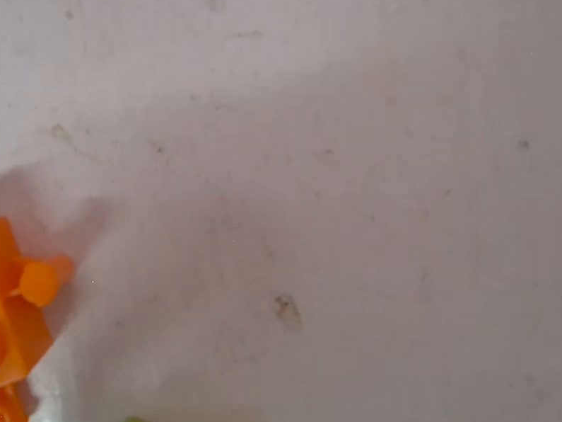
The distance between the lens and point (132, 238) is 10.6 centimetres.
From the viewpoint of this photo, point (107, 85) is 10.3 centimetres away.
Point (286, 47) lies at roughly 11.1 centimetres from the camera.
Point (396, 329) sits 11.9 centimetres from the camera.
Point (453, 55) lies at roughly 11.8 centimetres from the camera.
